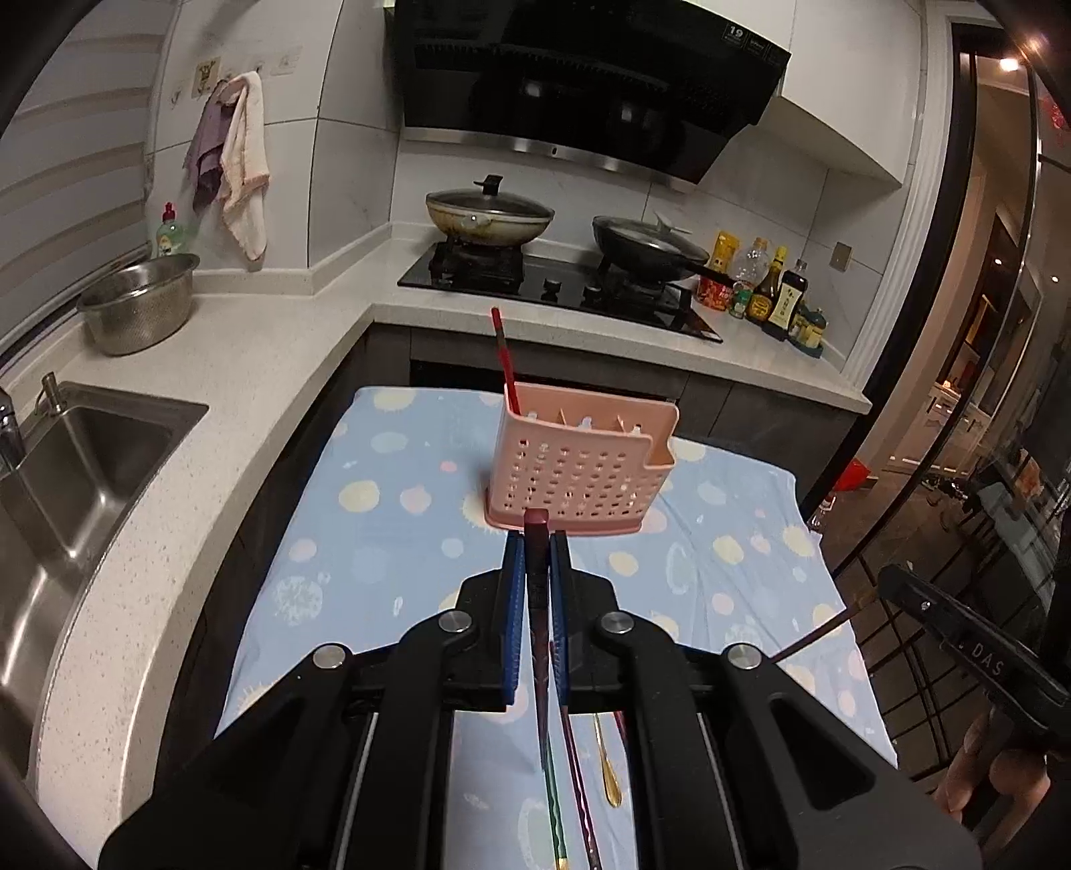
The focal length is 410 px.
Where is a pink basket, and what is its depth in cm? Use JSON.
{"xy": [596, 478], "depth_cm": 40.0}
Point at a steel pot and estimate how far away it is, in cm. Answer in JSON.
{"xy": [492, 219], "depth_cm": 80.3}
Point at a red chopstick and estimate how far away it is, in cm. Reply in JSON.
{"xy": [496, 315], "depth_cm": 36.8}
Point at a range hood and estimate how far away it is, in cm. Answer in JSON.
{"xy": [626, 85], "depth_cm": 73.1}
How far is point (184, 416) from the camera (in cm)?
36.5
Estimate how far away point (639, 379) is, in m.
0.857
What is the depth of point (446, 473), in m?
0.479
